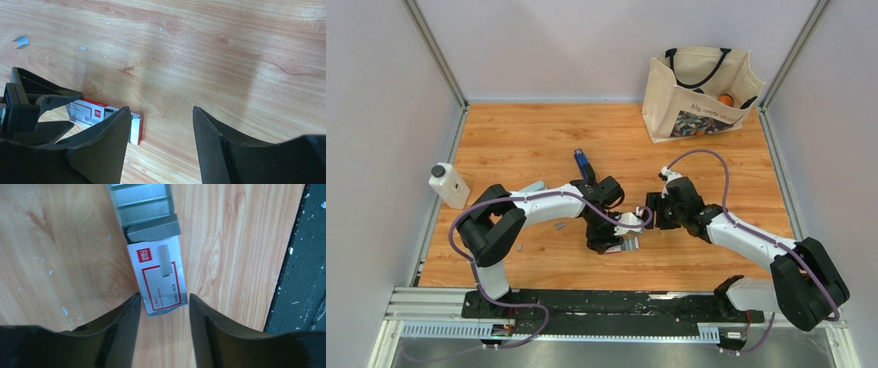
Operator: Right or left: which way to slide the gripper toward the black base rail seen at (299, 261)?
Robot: right
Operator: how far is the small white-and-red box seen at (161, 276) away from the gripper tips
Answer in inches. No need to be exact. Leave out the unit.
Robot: 1
